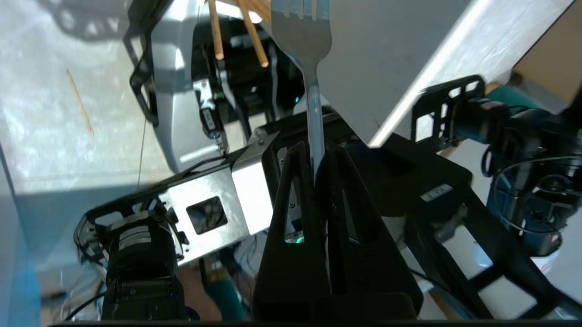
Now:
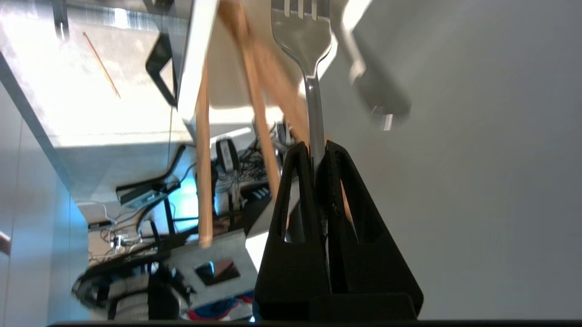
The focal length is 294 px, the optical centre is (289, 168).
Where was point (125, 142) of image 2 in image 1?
[93, 184]
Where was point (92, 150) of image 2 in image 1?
[57, 195]
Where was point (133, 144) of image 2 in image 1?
[101, 187]
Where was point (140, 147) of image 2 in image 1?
[108, 191]
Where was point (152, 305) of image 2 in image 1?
[152, 230]
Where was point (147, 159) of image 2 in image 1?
hidden
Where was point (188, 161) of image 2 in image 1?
hidden
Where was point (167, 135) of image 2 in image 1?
[136, 175]
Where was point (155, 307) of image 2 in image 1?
[155, 232]
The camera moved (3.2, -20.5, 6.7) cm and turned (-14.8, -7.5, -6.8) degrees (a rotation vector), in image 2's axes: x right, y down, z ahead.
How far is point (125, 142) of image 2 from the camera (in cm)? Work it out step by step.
Same point in image 1: (93, 184)
Lens distortion: small
With the camera's turn undone = (93, 184) rotated by (14.8, 7.5, 6.8) degrees = (144, 89)
Shift in y = 89 - 142 = -53 px
Pixels from centre = 89 - 168 = -79 px
Depth = (focal length · move down - pixels from centre · move ahead) / shift = (294 · (-20.5) - (-79) · 6.7) / (-53) = (-6027 - (-529.3)) / (-53) = -5497.7 / (-53) = 103.7 cm
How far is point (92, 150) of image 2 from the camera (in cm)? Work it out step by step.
Same point in image 1: (57, 195)
Lens distortion: small
With the camera's turn undone = (57, 195) rotated by (14.8, 7.5, 6.8) degrees = (113, 96)
Shift in y = 96 - 150 = -54 px
Pixels from centre = 96 - 168 = -72 px
Depth = (focal length · move down - pixels from centre · move ahead) / shift = (294 · (-20.5) - (-72) · 6.7) / (-54) = (-6027 - (-482.4)) / (-54) = -5544.6 / (-54) = 102.7 cm
